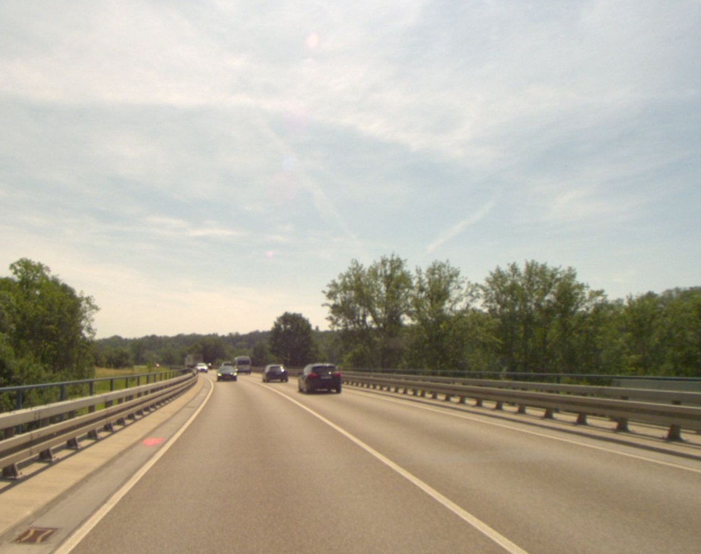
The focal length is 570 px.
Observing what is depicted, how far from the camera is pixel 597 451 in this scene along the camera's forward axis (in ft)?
33.5

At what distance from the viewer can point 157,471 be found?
8.36 meters

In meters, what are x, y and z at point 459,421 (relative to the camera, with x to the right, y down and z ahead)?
(2.64, 3.71, 14.87)

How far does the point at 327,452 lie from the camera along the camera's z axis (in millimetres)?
10133

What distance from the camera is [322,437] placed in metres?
12.1

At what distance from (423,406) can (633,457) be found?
10.4 m

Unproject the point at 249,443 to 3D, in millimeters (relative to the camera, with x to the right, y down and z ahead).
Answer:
(-2104, 3392, 11208)

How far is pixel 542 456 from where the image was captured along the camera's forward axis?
32.0ft

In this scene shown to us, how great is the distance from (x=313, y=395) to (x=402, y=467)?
60.2 ft

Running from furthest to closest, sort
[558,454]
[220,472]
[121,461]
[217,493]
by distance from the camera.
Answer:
[558,454]
[121,461]
[220,472]
[217,493]

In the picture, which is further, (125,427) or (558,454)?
(125,427)

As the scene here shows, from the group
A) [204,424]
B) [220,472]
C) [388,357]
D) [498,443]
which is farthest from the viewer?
[388,357]

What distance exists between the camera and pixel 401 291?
80.6 meters

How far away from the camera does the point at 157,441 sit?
465 inches

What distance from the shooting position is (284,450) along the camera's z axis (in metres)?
10.3

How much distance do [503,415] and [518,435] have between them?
11.9 feet

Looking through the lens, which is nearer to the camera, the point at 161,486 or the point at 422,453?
the point at 161,486

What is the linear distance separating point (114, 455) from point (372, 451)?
183 inches

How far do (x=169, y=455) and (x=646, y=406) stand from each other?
966 cm

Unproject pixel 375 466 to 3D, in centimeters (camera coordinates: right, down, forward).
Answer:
(34, 294, 879)

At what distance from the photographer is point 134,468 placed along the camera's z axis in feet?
27.8

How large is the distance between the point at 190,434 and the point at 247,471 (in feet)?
16.6

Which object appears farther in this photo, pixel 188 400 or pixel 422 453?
pixel 188 400
